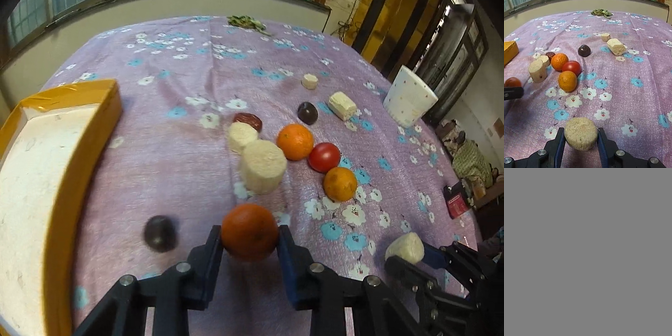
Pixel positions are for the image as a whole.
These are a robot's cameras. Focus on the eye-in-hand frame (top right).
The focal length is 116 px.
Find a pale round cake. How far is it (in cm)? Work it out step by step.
Location: (581, 133)
Edges: (564, 134), (597, 134)
Size in the image = 597 - 564 = 33 px
True size: about 3.1 cm
Depth = focal length * true size / size in the image = 116 * 3.1 / 33 = 10.9 cm
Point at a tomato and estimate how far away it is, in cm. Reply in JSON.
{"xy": [571, 67], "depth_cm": 18.5}
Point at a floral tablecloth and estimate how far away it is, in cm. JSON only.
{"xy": [636, 95], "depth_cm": 16.2}
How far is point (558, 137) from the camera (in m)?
0.10
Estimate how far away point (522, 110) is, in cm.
17.2
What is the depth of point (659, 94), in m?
0.16
